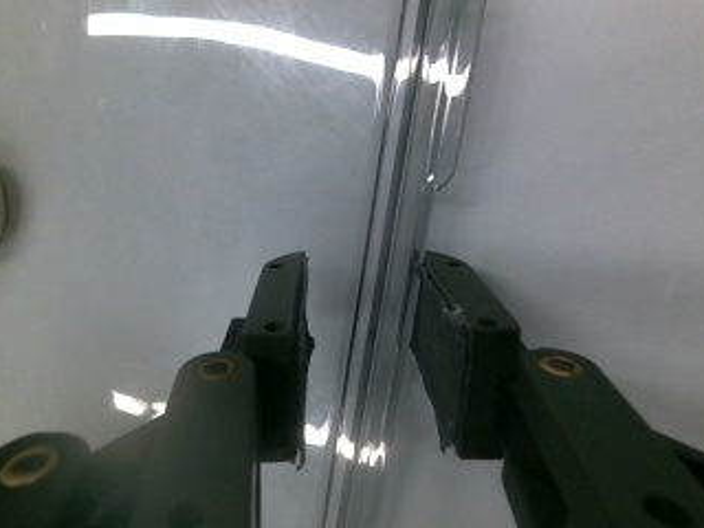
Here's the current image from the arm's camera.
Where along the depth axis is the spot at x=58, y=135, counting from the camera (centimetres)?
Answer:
14.2 cm from the camera.
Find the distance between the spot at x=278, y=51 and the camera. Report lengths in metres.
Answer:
I'd say 0.116 m.
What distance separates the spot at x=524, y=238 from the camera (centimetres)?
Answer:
The depth is 10.2 cm.
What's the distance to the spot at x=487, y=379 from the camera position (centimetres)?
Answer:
I'd say 7.1 cm.
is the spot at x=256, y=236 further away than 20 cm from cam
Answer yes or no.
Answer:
no
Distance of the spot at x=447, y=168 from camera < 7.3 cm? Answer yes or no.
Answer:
no
